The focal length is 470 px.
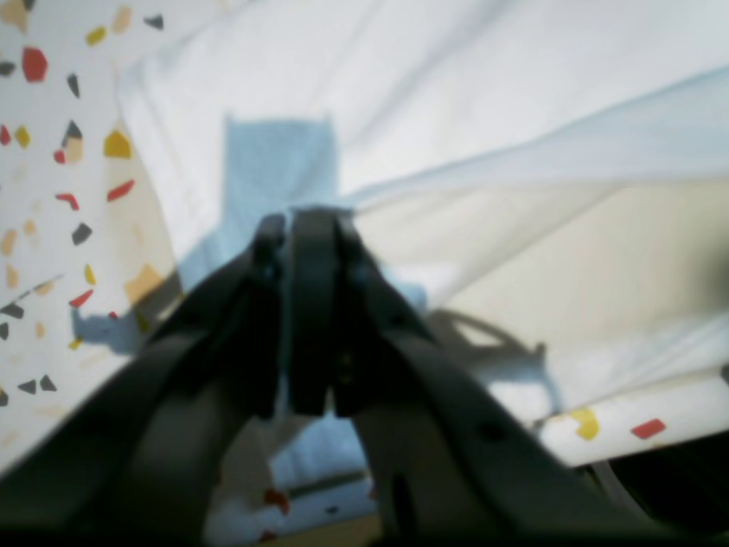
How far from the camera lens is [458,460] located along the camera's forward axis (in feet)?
0.201

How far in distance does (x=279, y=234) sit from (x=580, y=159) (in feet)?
0.371

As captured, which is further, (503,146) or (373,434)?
(503,146)

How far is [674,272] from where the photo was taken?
0.172 meters

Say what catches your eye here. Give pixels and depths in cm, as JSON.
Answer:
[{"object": "T-shirt", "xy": [476, 71], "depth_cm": 17.4}]

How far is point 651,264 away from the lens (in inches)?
6.80

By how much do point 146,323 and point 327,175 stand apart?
0.326 feet

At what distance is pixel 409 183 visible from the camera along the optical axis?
0.585ft

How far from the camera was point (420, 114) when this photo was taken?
0.177 metres

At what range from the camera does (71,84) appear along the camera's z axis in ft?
0.603

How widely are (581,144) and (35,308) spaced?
23.2cm

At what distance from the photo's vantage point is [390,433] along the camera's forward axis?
3.32 inches

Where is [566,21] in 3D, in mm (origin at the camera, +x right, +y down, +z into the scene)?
(67, -85, 169)

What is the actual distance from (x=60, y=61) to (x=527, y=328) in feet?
0.708

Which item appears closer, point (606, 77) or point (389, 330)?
point (389, 330)

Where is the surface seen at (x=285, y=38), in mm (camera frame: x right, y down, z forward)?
(-30, -89, 177)

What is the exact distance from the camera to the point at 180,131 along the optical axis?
0.600 ft
